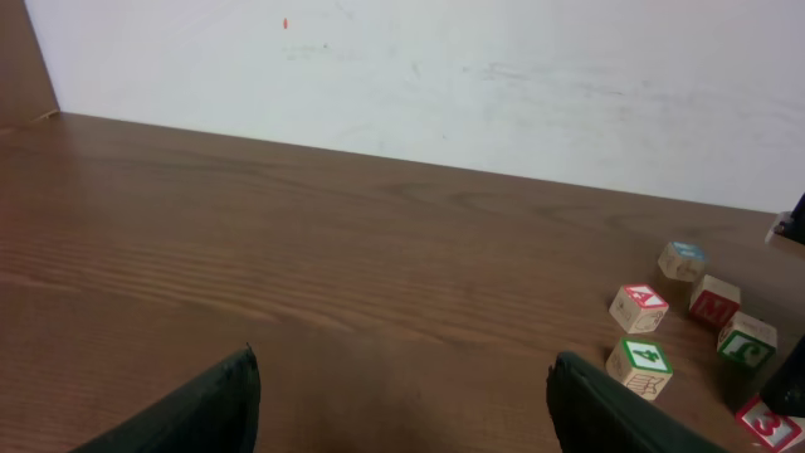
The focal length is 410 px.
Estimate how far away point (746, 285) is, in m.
0.444
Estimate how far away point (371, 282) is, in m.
0.374
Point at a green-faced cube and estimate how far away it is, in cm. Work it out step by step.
Position in the image: (747, 337)
Edges: (739, 362), (757, 320)
Size in pixels = √((757 - 739)² + (362 - 320)²) = 46 px
Physical size ≈ 3.9 cm
Distance from the camera = focal length × physical size / size in pixels = 410 × 3.9 / 46 = 34.8 cm
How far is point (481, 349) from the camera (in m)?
0.322
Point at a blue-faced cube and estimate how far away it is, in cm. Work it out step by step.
Position in the image: (683, 259)
Edges: (678, 280), (686, 243)
Size in pixels = √((686 - 678)² + (280 - 243)²) = 38 px
Physical size ≈ 4.0 cm
Distance from the camera = focal length × physical size / size in pixels = 410 × 4.0 / 38 = 43.2 cm
